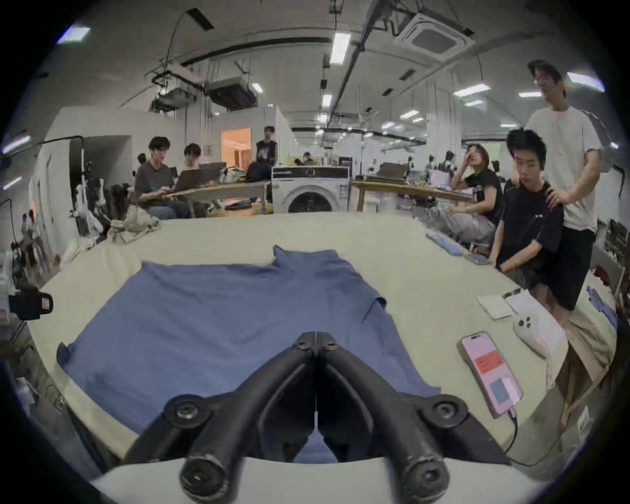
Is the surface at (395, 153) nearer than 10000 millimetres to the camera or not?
Yep
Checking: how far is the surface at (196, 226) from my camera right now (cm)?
Approximately 84.9 centimetres.
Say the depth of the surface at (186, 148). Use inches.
I'd estimate 62.5 inches.
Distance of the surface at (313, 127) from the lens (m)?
The surface at (313, 127) sits about 6.380 metres away.
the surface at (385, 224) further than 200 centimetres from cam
Nope
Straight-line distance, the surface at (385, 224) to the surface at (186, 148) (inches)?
Roughly 87.6 inches in a straight line.
